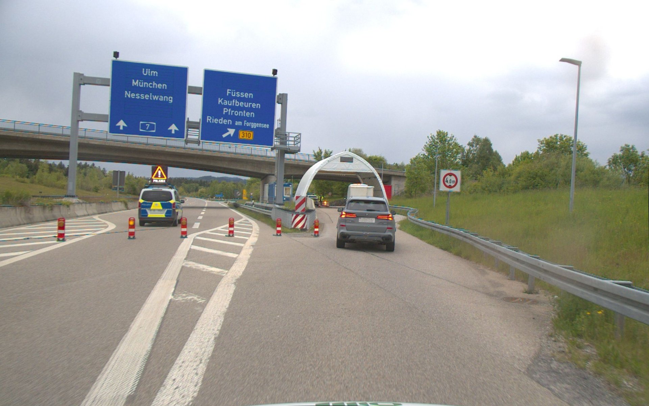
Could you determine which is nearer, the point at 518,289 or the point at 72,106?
the point at 518,289

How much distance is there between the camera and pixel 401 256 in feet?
55.5

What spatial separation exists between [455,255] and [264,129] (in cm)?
2530

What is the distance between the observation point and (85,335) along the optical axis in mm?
6000

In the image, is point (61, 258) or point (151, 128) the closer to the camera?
point (61, 258)

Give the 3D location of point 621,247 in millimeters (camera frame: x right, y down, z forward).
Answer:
(8187, 1287, 15322)

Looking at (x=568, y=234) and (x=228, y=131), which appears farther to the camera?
(x=228, y=131)

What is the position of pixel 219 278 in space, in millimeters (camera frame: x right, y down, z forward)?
(-2115, 1436, 10480)

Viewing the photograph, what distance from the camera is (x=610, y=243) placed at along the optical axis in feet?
52.5

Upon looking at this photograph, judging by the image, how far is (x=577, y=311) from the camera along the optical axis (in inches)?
284

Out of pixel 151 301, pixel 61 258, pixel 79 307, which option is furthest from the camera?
pixel 61 258

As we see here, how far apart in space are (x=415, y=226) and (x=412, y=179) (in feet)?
158

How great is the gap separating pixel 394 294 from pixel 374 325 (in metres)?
2.32

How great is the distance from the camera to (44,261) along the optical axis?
1272 cm

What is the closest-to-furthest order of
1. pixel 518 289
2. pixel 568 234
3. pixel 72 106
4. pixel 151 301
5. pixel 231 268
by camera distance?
pixel 151 301
pixel 518 289
pixel 231 268
pixel 568 234
pixel 72 106

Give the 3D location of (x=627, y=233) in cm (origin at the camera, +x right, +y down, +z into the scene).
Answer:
(883, 96, 1617)

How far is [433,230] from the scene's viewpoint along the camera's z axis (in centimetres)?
2493

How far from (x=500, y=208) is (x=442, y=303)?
20.9 meters

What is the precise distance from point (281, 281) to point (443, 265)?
6.04 m

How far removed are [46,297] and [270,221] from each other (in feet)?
84.4

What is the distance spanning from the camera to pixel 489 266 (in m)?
14.8

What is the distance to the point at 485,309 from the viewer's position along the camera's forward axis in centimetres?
832

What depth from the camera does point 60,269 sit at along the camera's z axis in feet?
37.1
